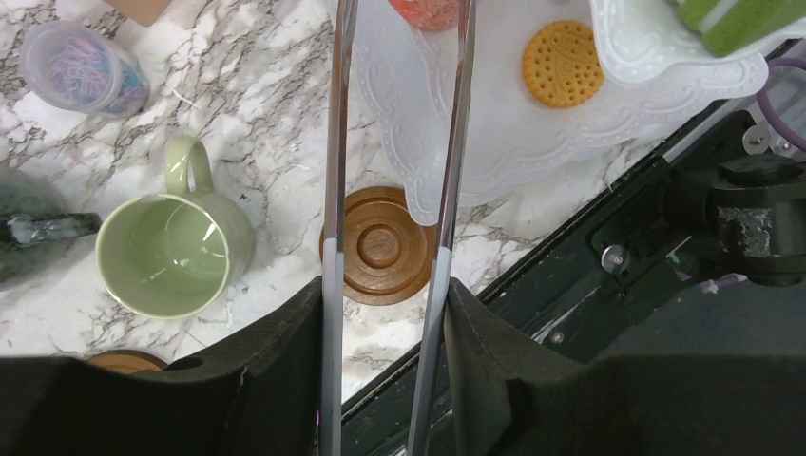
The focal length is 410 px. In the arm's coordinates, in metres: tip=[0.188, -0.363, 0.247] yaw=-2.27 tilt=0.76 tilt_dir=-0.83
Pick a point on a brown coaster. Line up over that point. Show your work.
Brown coaster: at (387, 242)
Going straight down, the gripper lands at: (364, 223)
Error right in the image ≈ 0.020 m
Error up in the image ≈ -0.018 m
Image right, in the arm's axes = (cos(yaw), sin(yaw)) = (cos(-2.27), sin(-2.27)) = (-0.644, -0.765)
Image up, in the arm's axes = (-sin(yaw), cos(yaw)) = (0.765, -0.644)
Move = error right × image right + error up × image up = 0.020 × (-0.644, -0.765) + (-0.018) × (0.765, -0.644) = (-0.027, -0.004) m
Goal = tip + move = (0.188, -0.363) + (-0.027, -0.004) = (0.161, -0.367) m
Length of the move = √((-0.027)² + (-0.004)²) = 0.027 m
Lined up before moving (within 0.02 m)? 0.027 ≥ 0.02, so no
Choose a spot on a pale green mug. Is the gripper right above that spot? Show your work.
Pale green mug: at (175, 244)
Going straight down, the gripper lands at: (364, 223)
Error right in the image ≈ -0.160 m
Error up in the image ≈ -0.015 m
Image right, in the arm's axes = (cos(yaw), sin(yaw)) = (cos(-2.27), sin(-2.27)) = (-0.644, -0.765)
Image up, in the arm's axes = (-sin(yaw), cos(yaw)) = (0.765, -0.644)
Move = error right × image right + error up × image up = -0.160 × (-0.644, -0.765) + (-0.015) × (0.765, -0.644) = (0.092, 0.132) m
Goal = tip + move = (0.188, -0.363) + (0.092, 0.132) = (0.280, -0.231) m
Length of the move = √(0.092² + 0.132²) = 0.161 m
Lined up (within 0.02 m)? 0.161 ≥ 0.02, so no
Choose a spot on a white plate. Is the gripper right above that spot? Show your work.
White plate: at (647, 42)
Going straight down, the gripper lands at: (364, 223)
Error right in the image ≈ 0.069 m
Error up in the image ≈ 0.076 m
Image right, in the arm's axes = (cos(yaw), sin(yaw)) = (cos(-2.27), sin(-2.27)) = (-0.644, -0.765)
Image up, in the arm's axes = (-sin(yaw), cos(yaw)) = (0.765, -0.644)
Move = error right × image right + error up × image up = 0.069 × (-0.644, -0.765) + 0.076 × (0.765, -0.644) = (0.014, -0.102) m
Goal = tip + move = (0.188, -0.363) + (0.014, -0.102) = (0.202, -0.465) m
Length of the move = √(0.014² + (-0.102)²) = 0.103 m
Lined up (within 0.02 m)? 0.103 ≥ 0.02, so no
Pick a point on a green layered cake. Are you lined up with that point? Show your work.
Green layered cake: at (731, 23)
Going straight down, the gripper lands at: (364, 223)
Error right in the image ≈ 0.083 m
Error up in the image ≈ 0.077 m
Image right, in the arm's axes = (cos(yaw), sin(yaw)) = (cos(-2.27), sin(-2.27)) = (-0.644, -0.765)
Image up, in the arm's axes = (-sin(yaw), cos(yaw)) = (0.765, -0.644)
Move = error right × image right + error up × image up = 0.083 × (-0.644, -0.765) + 0.077 × (0.765, -0.644) = (0.005, -0.113) m
Goal = tip + move = (0.188, -0.363) + (0.005, -0.113) = (0.193, -0.476) m
Length of the move = √(0.005² + (-0.113)²) = 0.113 m
Lined up (within 0.02 m)? 0.113 ≥ 0.02, so no
